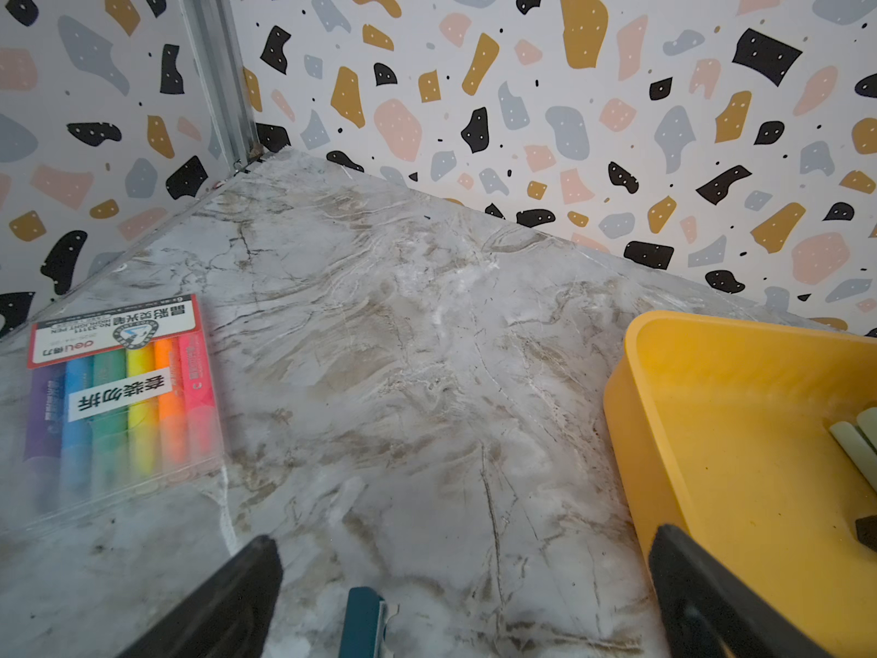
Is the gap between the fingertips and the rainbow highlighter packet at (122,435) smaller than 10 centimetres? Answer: no
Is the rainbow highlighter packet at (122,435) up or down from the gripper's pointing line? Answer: down
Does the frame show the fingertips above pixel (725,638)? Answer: yes
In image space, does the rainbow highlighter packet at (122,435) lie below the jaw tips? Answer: no
